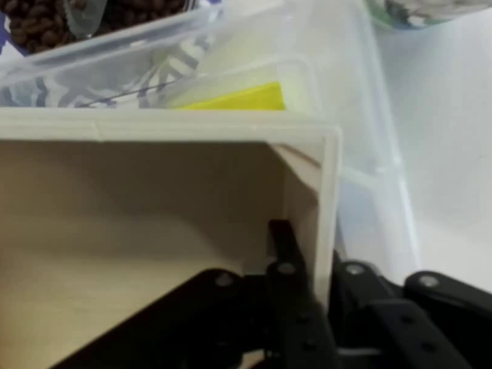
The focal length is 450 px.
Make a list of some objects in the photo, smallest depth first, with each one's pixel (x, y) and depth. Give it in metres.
- coffee bean: [49, 38], 0.249 m
- coffee bean: [19, 37], 0.251 m

